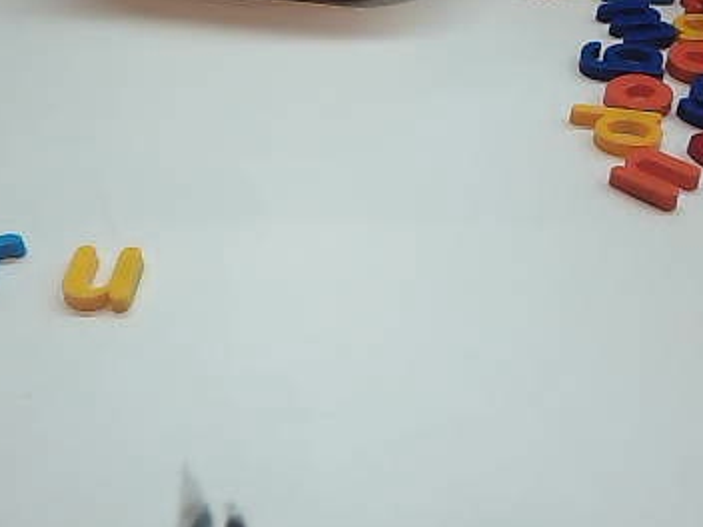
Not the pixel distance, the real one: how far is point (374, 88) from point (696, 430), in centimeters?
Just about 18.5 centimeters.
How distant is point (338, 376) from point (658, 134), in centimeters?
They're about 16.0 centimeters apart.
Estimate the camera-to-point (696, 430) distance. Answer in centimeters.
Maybe 24.8 centimeters.
